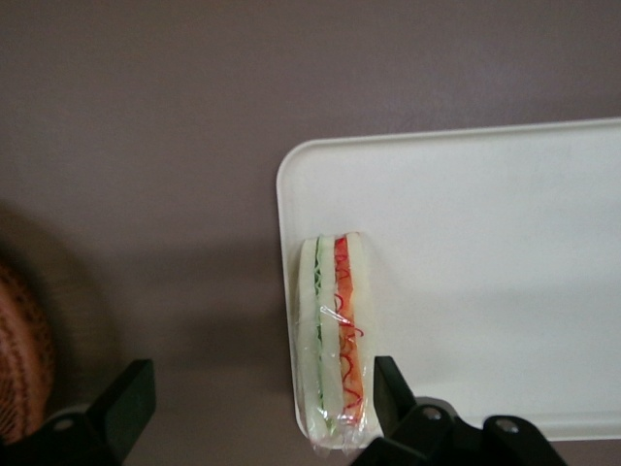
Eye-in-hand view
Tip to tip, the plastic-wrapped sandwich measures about 16 centimetres.
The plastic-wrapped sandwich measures 5 centimetres across.
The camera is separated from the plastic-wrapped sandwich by 26 centimetres.
